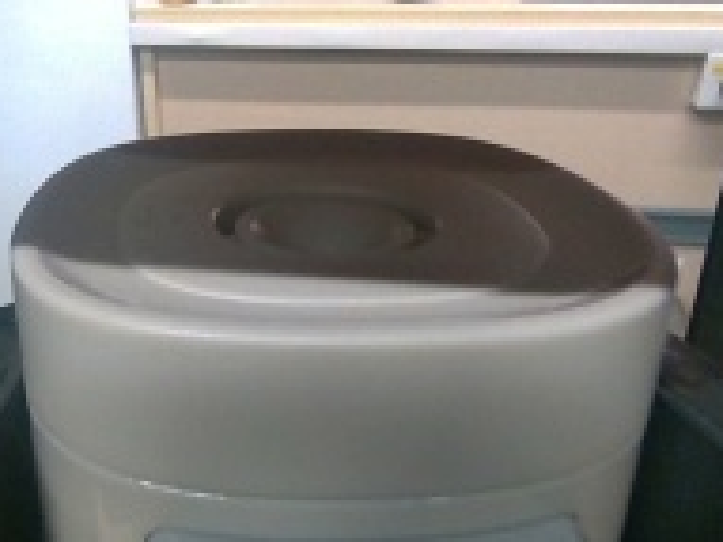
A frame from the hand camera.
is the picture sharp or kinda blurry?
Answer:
it's fairly soft and blurry, without much fine detail.
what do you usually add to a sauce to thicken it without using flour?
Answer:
a cornstarch slurry
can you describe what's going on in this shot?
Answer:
a big, pale, rounded container-like object fills most of the view, with a shadow falling across its top. behind it there's a beige panel with a light-coloured ledge above, and a pale wall on the left. dark shapes show at the lower left and right edges.
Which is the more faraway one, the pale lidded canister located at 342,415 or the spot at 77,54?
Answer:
The spot at 77,54
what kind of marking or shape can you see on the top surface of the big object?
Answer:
there are rounded, ring-like contours around a recessed round part in the middle.
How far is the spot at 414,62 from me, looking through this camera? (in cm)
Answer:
138 centimeters
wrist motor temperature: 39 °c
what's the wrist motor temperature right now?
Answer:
the wrist motor is at 39 °c.
